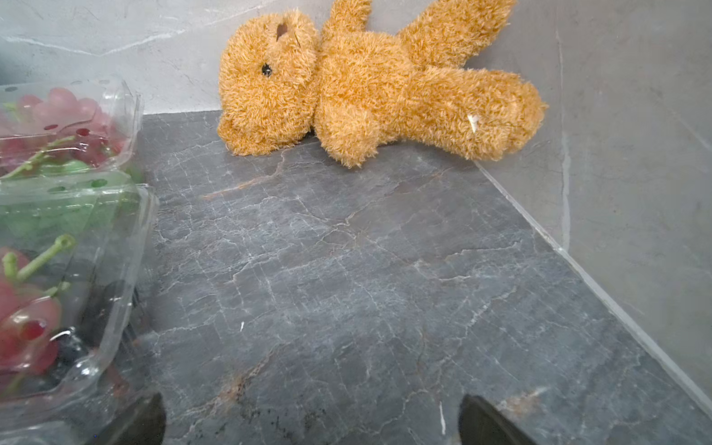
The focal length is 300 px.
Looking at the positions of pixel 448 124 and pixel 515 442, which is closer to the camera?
pixel 515 442

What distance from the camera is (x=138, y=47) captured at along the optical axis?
1.072 ft

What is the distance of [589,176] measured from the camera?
33.0 centimetres

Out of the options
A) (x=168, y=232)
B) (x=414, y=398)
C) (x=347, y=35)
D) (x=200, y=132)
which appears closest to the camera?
(x=414, y=398)

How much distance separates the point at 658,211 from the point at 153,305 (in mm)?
399

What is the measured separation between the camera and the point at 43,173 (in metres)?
0.173

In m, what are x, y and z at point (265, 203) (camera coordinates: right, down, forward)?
(-0.085, -0.016, 0.272)

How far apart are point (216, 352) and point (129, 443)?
122mm

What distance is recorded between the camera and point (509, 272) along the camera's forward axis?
261 millimetres

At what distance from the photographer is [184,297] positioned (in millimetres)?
196

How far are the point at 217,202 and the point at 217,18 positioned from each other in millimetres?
213

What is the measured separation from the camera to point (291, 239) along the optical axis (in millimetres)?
248

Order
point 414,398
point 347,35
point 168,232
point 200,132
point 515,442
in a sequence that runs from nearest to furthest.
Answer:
point 515,442 < point 414,398 < point 168,232 < point 347,35 < point 200,132

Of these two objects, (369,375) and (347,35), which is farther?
(347,35)

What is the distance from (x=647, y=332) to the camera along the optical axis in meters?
0.259

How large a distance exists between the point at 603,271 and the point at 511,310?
0.143m

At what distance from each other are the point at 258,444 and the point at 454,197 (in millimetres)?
258

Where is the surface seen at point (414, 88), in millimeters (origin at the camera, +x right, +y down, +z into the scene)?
(51, -114, 293)

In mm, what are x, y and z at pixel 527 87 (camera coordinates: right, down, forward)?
(137, -103, 275)

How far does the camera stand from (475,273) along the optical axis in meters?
0.255

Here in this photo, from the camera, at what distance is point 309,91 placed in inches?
11.82

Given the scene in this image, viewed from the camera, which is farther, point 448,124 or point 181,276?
point 448,124

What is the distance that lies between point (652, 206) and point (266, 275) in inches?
12.68
